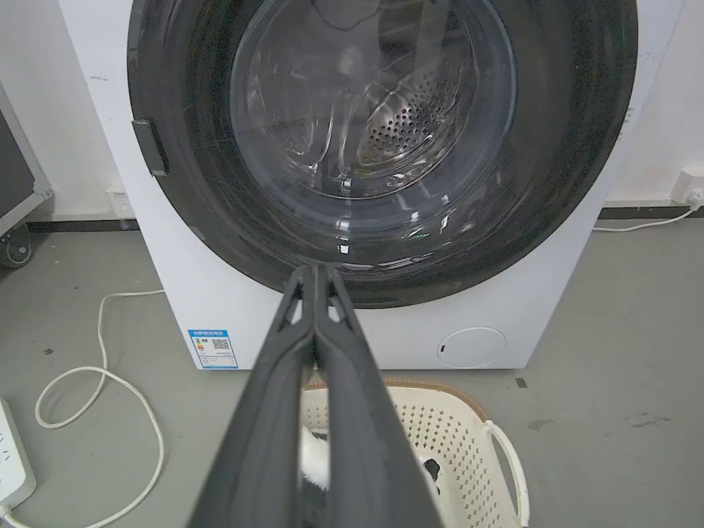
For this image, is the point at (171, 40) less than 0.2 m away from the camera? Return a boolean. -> False
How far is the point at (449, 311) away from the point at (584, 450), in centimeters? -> 31.4 cm
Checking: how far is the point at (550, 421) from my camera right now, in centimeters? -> 63.0 cm
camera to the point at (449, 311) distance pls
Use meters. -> 0.572 m
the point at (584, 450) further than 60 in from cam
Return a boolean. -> False
